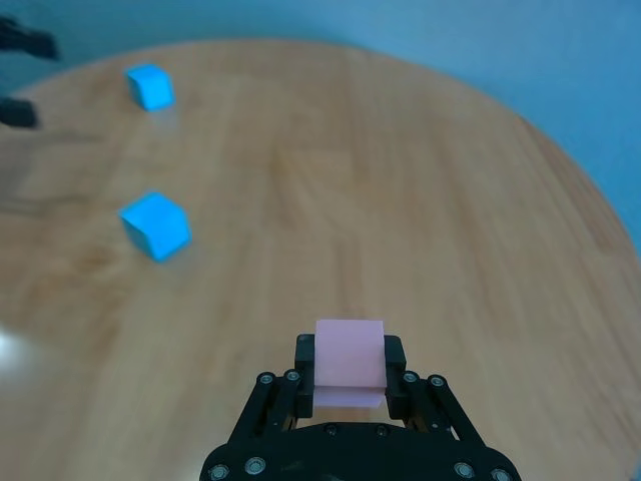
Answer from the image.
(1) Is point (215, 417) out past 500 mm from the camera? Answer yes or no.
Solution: no
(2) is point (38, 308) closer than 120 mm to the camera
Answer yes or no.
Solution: no
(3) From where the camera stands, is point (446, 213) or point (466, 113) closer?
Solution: point (446, 213)
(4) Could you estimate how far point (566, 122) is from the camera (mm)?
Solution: 474
